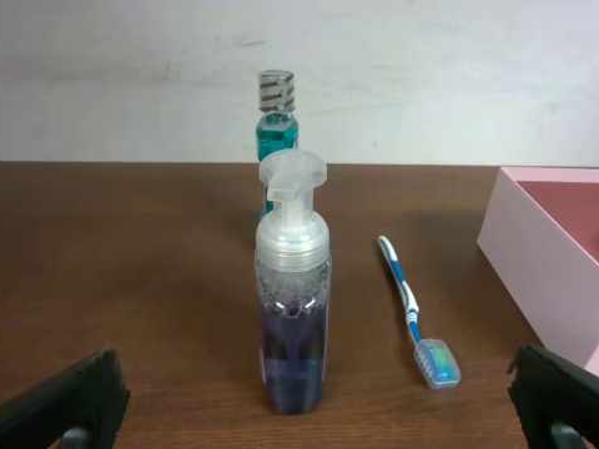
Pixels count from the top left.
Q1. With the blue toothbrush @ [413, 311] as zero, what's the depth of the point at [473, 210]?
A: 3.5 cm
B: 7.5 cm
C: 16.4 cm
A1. C: 16.4 cm

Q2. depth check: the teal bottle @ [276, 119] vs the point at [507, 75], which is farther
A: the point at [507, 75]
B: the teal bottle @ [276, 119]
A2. A: the point at [507, 75]

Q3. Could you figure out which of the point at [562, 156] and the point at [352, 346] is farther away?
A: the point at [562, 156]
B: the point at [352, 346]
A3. A: the point at [562, 156]

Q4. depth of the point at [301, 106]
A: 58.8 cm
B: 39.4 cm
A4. A: 58.8 cm

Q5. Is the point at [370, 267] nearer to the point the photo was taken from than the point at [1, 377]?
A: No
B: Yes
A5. A: No

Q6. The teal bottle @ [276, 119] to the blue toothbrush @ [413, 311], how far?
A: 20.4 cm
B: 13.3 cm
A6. A: 20.4 cm

